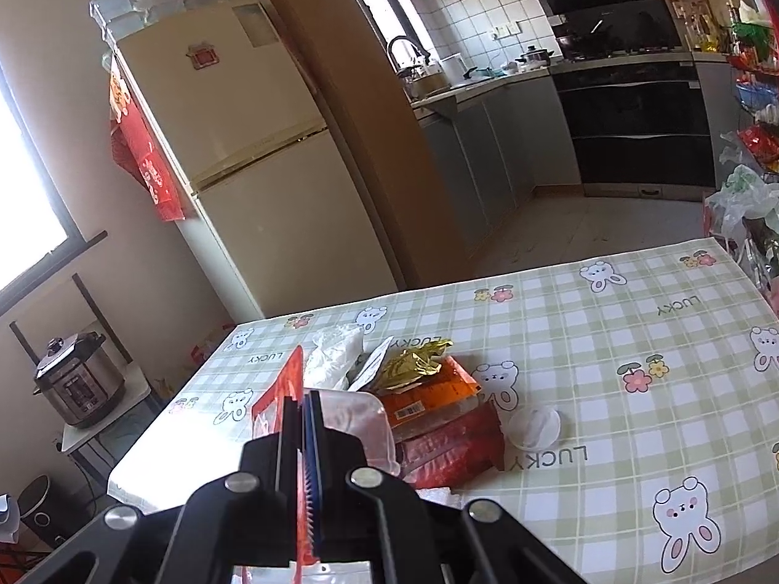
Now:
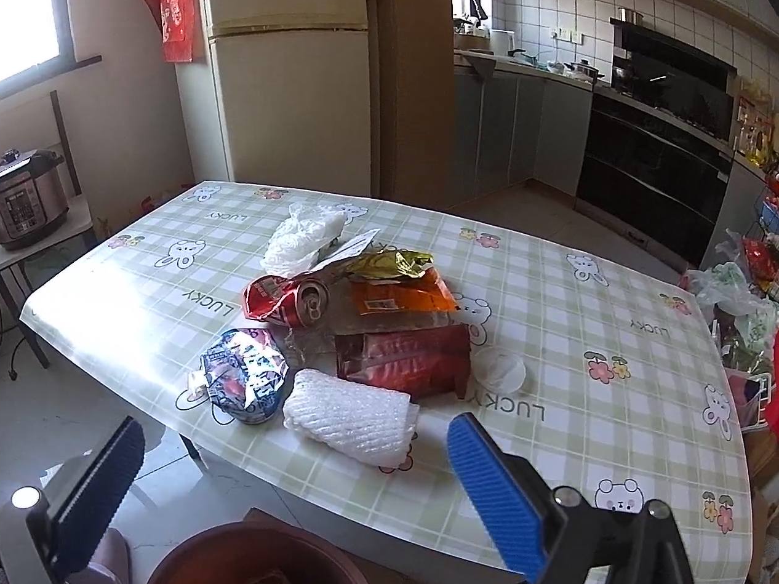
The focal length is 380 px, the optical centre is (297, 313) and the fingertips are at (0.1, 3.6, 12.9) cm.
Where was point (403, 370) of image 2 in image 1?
[440, 466]
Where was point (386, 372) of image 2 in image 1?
[427, 472]
